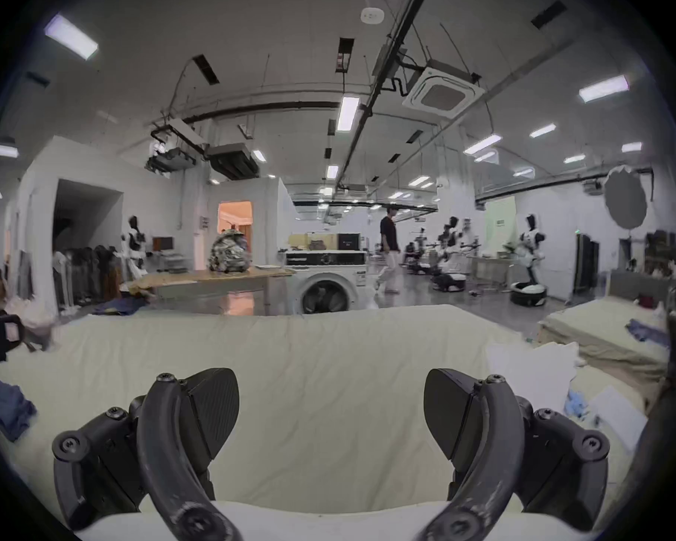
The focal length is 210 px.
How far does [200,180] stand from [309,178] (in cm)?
442.9

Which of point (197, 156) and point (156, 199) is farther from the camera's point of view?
point (197, 156)

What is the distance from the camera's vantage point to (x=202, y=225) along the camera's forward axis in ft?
18.175

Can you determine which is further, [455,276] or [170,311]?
[455,276]

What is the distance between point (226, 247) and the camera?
1.229 m

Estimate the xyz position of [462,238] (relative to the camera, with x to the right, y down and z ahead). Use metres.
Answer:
(2.557, -0.670, 3.859)

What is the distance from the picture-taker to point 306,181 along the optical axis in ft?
27.161

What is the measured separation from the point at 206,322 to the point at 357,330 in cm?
64.0

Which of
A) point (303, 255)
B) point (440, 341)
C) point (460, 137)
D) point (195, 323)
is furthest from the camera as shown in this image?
point (460, 137)

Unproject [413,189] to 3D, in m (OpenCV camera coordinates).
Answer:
(3.176, -3.385, 8.139)

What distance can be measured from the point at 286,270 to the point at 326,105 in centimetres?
381.5

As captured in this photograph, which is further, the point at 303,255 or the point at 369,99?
the point at 369,99

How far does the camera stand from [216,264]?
1238mm

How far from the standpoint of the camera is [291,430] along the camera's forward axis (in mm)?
302

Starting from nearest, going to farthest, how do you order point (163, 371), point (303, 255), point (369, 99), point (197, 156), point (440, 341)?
1. point (163, 371)
2. point (440, 341)
3. point (303, 255)
4. point (369, 99)
5. point (197, 156)

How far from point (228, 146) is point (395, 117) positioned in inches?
203.64

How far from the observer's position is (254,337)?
0.686 meters

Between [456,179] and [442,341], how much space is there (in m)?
7.033

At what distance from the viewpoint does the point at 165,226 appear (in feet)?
14.807

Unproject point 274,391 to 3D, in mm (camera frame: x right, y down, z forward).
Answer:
(-140, 270, 410)

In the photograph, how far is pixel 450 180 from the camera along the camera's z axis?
581.5 centimetres

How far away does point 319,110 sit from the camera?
17.585 ft

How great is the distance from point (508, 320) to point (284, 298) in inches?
112.95
